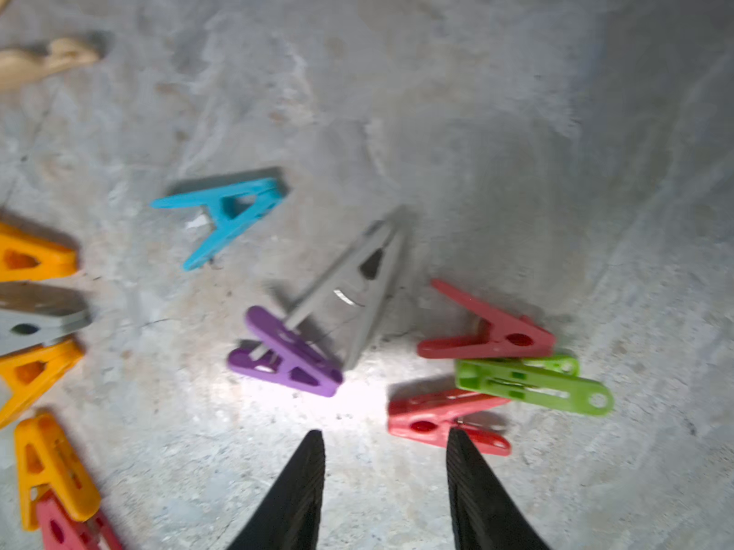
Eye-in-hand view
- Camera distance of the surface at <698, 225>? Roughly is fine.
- Approximately 13 cm.
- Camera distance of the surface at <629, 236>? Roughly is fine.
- Approximately 13 cm.
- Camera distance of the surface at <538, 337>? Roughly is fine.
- Approximately 12 cm.
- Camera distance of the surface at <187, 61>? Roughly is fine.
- Approximately 12 cm.
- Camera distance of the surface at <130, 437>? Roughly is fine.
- Approximately 15 cm.
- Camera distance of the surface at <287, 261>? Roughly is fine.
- Approximately 13 cm.
